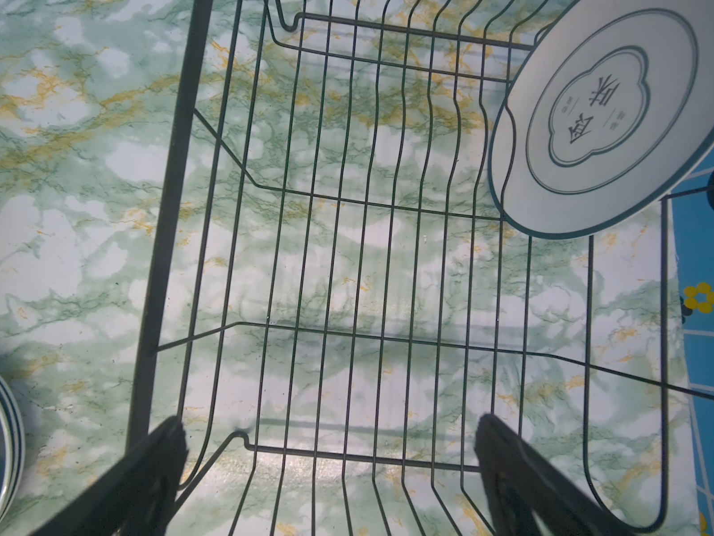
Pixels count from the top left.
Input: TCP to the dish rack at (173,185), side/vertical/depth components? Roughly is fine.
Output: 7 cm left, 5 cm up, 8 cm forward.
